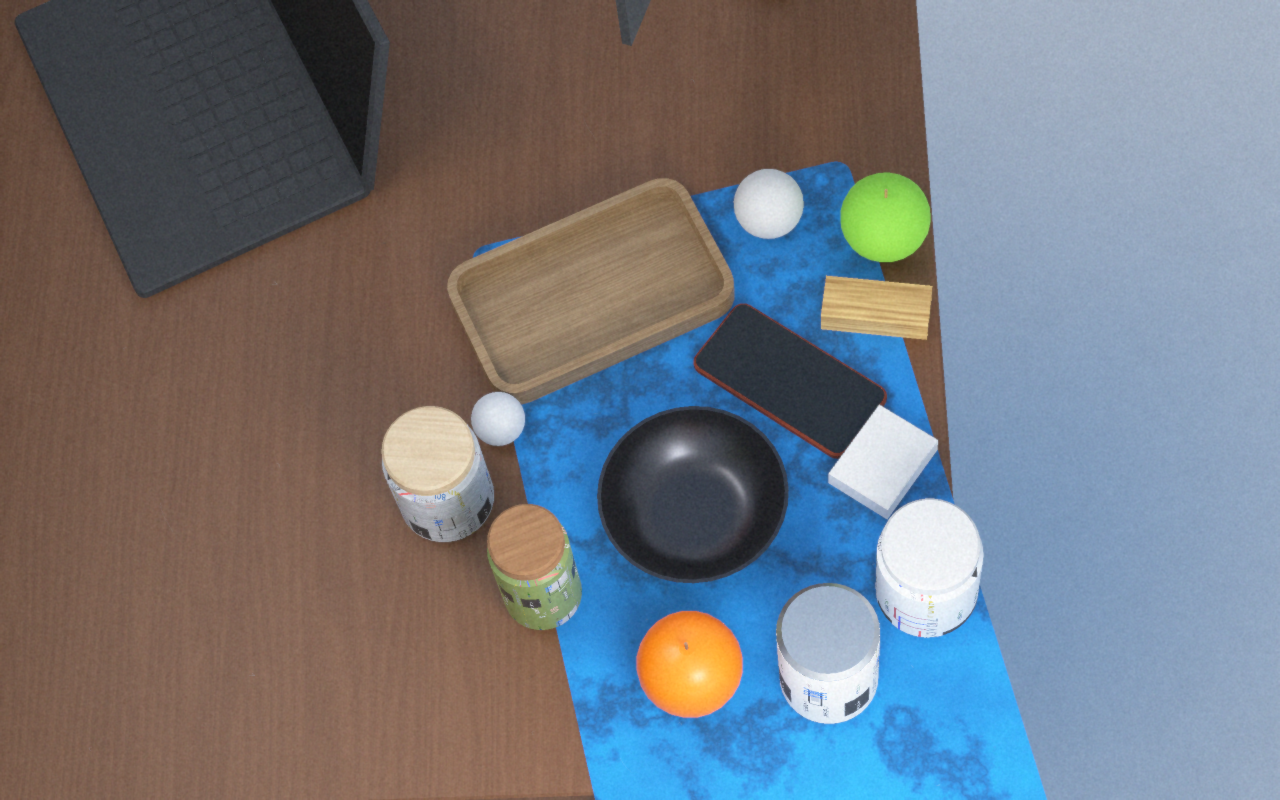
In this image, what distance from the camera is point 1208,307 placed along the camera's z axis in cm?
272.1

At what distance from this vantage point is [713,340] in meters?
1.92

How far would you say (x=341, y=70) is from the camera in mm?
1952

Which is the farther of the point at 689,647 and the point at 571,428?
the point at 571,428

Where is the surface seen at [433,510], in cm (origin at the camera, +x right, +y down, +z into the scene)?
(-15.6, 8.4, 180.9)

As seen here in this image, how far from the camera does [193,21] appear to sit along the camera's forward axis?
208.6 cm

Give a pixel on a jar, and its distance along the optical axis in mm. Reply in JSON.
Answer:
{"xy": [534, 566], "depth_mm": 1729}

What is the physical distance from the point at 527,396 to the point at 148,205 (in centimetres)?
37.6

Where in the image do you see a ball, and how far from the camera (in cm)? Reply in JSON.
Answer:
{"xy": [498, 418], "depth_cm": 186.9}

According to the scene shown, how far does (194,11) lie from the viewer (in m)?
2.09

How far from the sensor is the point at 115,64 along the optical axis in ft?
6.80

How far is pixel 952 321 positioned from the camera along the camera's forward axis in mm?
2739

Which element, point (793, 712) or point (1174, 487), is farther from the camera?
point (1174, 487)

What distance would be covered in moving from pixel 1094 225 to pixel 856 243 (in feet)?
3.08

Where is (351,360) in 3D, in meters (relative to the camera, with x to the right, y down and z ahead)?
(-0.235, -0.032, 1.948)

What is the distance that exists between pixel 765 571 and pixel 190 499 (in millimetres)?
463

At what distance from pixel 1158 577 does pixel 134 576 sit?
1194 mm

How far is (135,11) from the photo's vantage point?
2094 mm

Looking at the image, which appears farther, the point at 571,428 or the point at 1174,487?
the point at 1174,487
